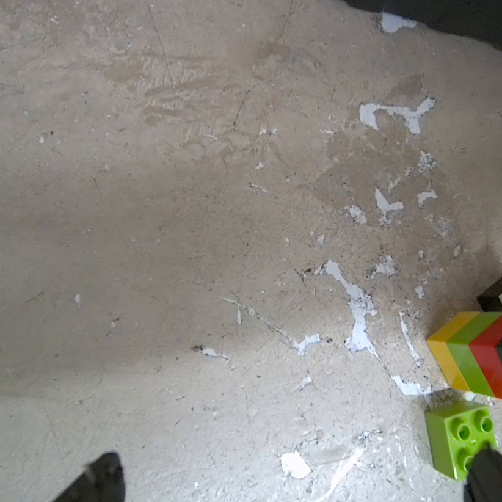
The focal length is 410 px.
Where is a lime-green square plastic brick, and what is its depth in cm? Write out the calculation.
Location: (462, 435)
Edge pixels: (430, 446), (494, 435)
Apparent span = √((494 - 430)² + (446 - 435)²) = 65 px
Actual span ≈ 3.6 cm
Distance = focal length × actual span / apparent span = 410 × 3.6 / 65 = 22.7 cm
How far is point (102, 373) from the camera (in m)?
0.198
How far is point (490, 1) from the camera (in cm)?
25.2
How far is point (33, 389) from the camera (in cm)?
18.8
